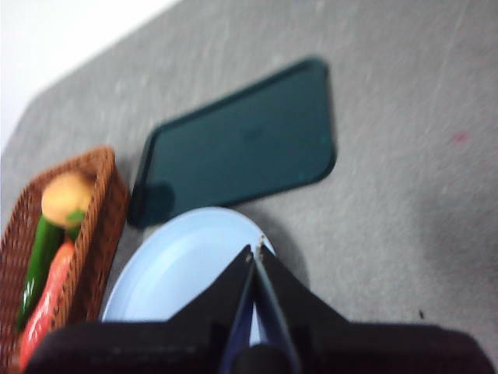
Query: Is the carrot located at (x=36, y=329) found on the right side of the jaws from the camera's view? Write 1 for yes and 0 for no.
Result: 0
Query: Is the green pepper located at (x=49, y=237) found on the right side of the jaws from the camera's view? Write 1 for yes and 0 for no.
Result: 0
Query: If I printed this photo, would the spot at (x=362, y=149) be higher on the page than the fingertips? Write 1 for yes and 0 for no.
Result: 1
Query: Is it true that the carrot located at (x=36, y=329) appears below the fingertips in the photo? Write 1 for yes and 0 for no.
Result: 1
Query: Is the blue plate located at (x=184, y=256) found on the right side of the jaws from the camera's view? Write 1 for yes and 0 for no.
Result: 0
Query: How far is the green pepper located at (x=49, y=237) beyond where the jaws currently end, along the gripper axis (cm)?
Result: approximately 29.8 cm
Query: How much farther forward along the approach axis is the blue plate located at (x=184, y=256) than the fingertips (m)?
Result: approximately 0.198 m
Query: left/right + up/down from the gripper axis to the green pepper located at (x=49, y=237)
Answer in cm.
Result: left: 26.6 cm, then down: 15.5 cm
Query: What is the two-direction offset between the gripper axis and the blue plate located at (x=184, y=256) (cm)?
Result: left: 7.2 cm, then down: 12.1 cm
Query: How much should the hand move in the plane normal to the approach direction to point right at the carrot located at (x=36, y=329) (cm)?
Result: left: 23.9 cm, then down: 21.2 cm
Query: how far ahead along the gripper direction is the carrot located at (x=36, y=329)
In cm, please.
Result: approximately 19.7 cm
